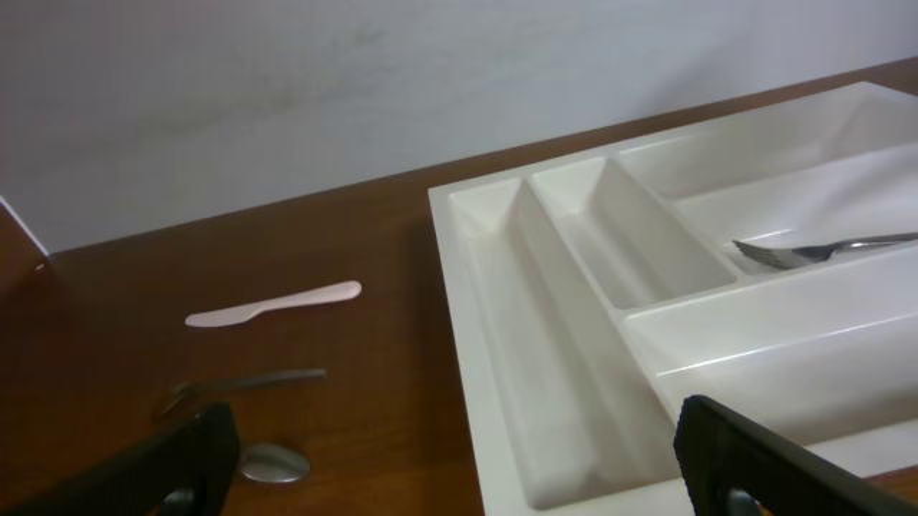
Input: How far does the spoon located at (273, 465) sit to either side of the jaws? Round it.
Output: 11 centimeters left, approximately.
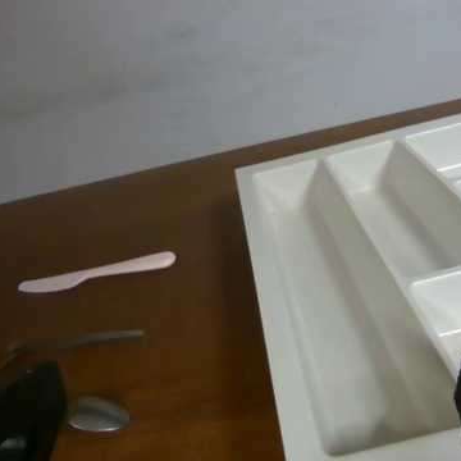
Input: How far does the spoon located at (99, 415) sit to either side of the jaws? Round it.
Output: 11 centimeters left, approximately.
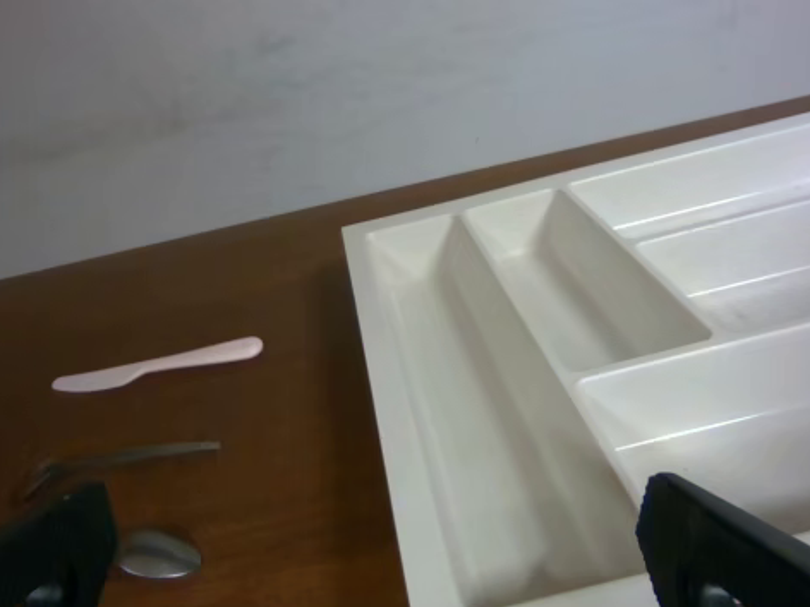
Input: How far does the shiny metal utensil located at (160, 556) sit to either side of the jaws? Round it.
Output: 11 centimeters left, approximately.
